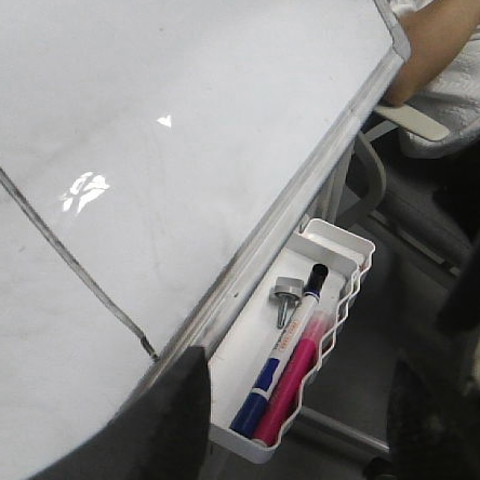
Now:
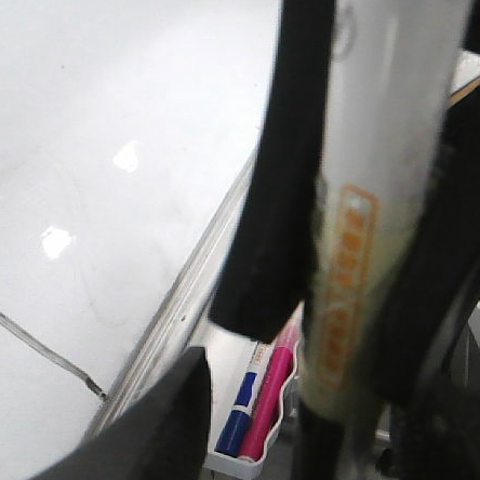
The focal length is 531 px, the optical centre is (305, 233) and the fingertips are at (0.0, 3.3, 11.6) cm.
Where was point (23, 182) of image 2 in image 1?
[112, 136]
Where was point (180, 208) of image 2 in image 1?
[246, 187]
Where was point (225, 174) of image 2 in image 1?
[290, 162]
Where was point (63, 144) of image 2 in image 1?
[151, 106]
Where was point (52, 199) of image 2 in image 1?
[134, 157]
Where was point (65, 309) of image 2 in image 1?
[132, 266]
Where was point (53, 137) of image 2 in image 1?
[144, 98]
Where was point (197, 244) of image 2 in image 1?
[257, 225]
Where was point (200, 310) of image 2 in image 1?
[251, 290]
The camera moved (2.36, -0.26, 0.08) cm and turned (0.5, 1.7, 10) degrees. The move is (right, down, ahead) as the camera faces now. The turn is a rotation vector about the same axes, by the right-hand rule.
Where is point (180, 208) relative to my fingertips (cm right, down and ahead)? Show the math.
In image 1: (246, 187)
Lens distortion: small
Corrected for the turn = (246, 187) rotated by (-0.5, -1.7, -10) degrees = (223, 204)
Disparity in x = 223 - 180 = 43 px
Pixels from centre = 223 - 305 = -82 px
Depth = (focal length * move right - pixels from centre * move ahead) / disparity = (531 * 2.36 - (-82) * 0.08) / 43 = (1253.16 - (-6.56)) / 43 = 1259.72 / 43 = 29.3 cm
Right of the camera = (x - centre x) * depth / focal length = (180 - 305) * 29.3 / 531 = -6.9 cm
Down from the camera = (y - centre y) * depth / focal length = (208 - 233) * 29.3 / 531 = -1.4 cm
Offset = (right, down, depth) - fingertips = (-6.9, -1.4, 29.3) - (0.0, 3.3, 11.6) = (-6.9, -4.7, 17.7) cm
Between the fingers? no
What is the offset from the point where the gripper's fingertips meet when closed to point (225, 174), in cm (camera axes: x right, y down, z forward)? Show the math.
In image 1: (290, 162)
Lens distortion: small
Corrected for the turn = (290, 162) rotated by (-0.5, -1.7, -10) degrees = (263, 172)
Disparity in x = 263 - 225 = 38 px
Pixels from centre = 263 - 305 = -42 px
Depth = (focal length * move right - pixels from centre * move ahead) / disparity = (531 * 2.36 - (-42) * 0.08) / 38 = (1253.16 - (-3.36)) / 38 = 1256.52 / 38 = 33.1 cm
Right of the camera = (x - centre x) * depth / focal length = (225 - 305) * 33.1 / 531 = -5.0 cm
Down from the camera = (y - centre y) * depth / focal length = (174 - 233) * 33.1 / 531 = -3.7 cm
Offset = (right, down, depth) - fingertips = (-5.0, -3.7, 33.1) - (0.0, 3.3, 11.6) = (-5.0, -7.0, 21.5) cm
Between the fingers? no
